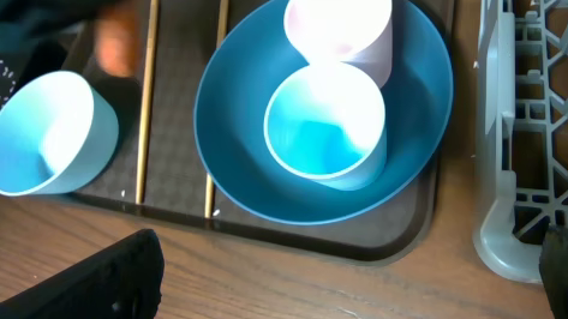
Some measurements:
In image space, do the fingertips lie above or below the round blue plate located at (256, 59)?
below

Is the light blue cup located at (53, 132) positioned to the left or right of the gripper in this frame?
left

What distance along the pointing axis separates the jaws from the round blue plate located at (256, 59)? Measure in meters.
0.264 m

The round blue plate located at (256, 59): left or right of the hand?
left

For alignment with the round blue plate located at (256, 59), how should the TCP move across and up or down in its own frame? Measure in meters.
0.078 m to the left; 0.025 m down

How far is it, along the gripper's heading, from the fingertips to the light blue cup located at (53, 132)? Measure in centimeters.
28.0 cm

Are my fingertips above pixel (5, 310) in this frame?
yes

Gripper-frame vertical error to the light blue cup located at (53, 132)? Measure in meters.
0.107 m down

